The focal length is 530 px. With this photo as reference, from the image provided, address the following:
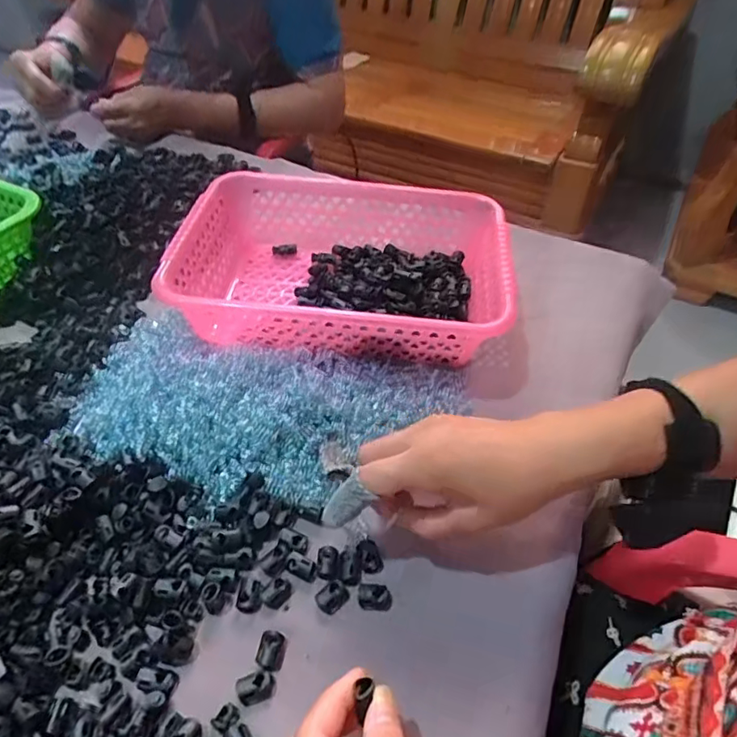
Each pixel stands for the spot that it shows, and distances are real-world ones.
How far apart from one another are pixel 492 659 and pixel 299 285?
0.396 meters

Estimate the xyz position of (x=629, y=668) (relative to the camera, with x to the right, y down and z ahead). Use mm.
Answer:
(175, 201, 355)

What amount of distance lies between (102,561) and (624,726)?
33.8 centimetres

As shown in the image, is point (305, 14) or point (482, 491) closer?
point (482, 491)

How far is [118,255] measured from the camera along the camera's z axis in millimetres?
564

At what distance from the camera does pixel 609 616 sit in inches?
16.73

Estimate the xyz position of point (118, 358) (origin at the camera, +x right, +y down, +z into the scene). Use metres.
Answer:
(-0.218, -0.009, 0.461)

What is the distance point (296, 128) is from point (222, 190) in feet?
1.906

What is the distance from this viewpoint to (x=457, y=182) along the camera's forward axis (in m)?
1.429

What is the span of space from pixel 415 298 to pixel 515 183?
93.2cm

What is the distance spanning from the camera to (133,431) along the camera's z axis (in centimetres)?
40.9

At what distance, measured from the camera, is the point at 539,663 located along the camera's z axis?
0.324 metres

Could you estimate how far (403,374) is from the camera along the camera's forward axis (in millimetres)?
483

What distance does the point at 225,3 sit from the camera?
96.6 cm

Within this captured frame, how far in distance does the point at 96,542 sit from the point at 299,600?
0.147 m

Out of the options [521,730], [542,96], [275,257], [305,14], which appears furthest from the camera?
[542,96]

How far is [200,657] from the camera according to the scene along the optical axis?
0.327 meters

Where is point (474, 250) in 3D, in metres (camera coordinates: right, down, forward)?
(0.114, -0.126, 0.568)

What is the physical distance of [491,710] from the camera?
307 millimetres

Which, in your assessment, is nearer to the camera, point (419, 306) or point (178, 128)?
point (419, 306)

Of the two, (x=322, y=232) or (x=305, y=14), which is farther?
(x=305, y=14)

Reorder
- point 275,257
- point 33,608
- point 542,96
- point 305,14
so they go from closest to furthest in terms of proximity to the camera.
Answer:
point 33,608, point 275,257, point 305,14, point 542,96

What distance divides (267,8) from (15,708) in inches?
40.32
